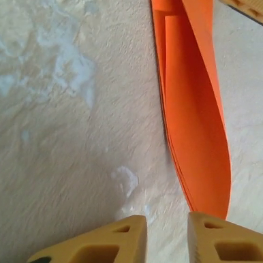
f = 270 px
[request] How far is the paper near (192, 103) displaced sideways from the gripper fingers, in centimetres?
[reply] right: 1.1 centimetres
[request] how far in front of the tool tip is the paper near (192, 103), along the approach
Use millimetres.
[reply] 35 millimetres
